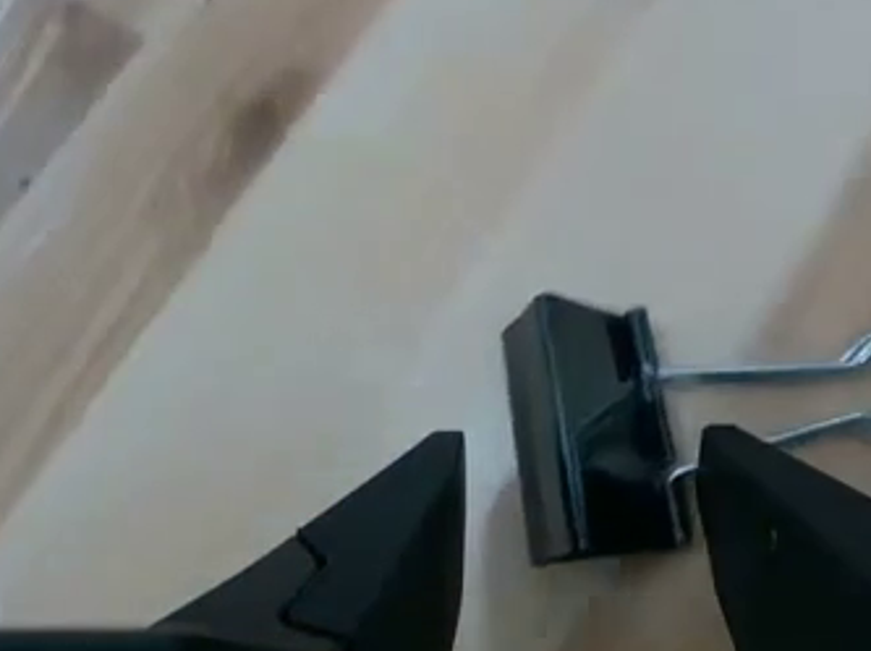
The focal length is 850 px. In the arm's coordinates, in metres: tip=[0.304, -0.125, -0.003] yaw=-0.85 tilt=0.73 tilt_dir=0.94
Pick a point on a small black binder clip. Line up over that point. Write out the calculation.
Small black binder clip: pixel (600, 469)
Spot straight below the gripper: (590, 471)
Offset right in the image ~ 0.001 m
Offset up in the image ~ 0.000 m
Image right, in the arm's axes = (cos(yaw), sin(yaw)) = (cos(-0.85), sin(-0.85)) = (0.660, -0.751)
Image up, in the arm's axes = (-sin(yaw), cos(yaw)) = (0.751, 0.660)
Move = offset right * image right + offset up * image up = 0.001 * (0.660, -0.751) + 0.000 * (0.751, 0.660) = (0.001, -0.001) m
Goal = tip + move = (0.304, -0.125) + (0.001, -0.001) = (0.305, -0.126) m
Distance to move = sqrt(0.001**2 + (-0.001)**2) = 0.001 m
Lined up already (within 0.02 m)? 0.001 < 0.02, so yes
